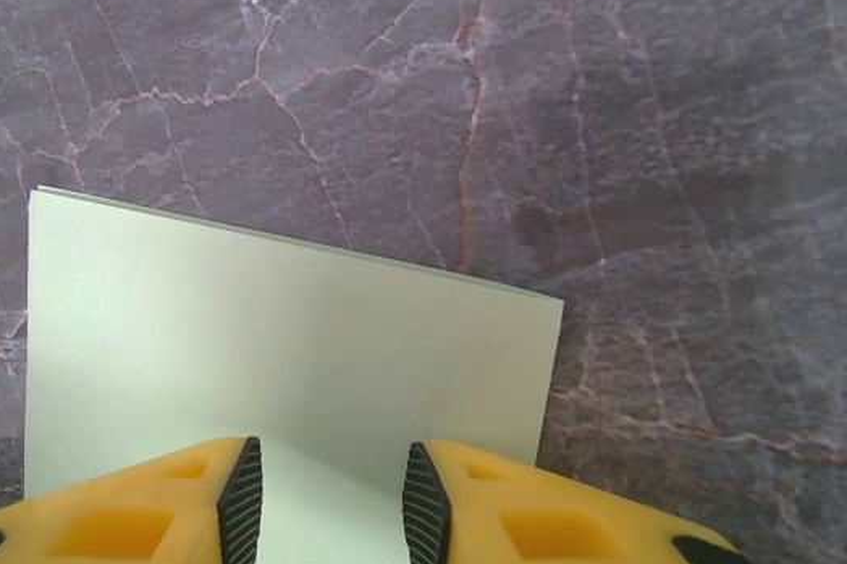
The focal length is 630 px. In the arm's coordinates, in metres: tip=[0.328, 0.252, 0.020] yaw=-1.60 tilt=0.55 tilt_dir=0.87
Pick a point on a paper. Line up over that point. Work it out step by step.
Paper: pixel (180, 330)
Where the gripper would land: (350, 452)
Error right in the image ≈ -0.031 m
Error up in the image ≈ 0.016 m
Image right, in the arm's axes = (cos(yaw), sin(yaw)) = (cos(-1.60), sin(-1.60)) = (-0.029, -1.000)
Image up, in the arm's axes = (-sin(yaw), cos(yaw)) = (1.000, -0.029)
Move = error right · image right + error up · image up = -0.031 · (-0.029, -1.000) + 0.016 · (1.000, -0.029) = (0.017, 0.031) m
Target = tip + move = (0.328, 0.252) + (0.017, 0.031) = (0.345, 0.283) m
Distance to move = √(0.017² + 0.031²) = 0.035 m
Already lined up (within 0.02 m)? 0.035 ≥ 0.02, so no
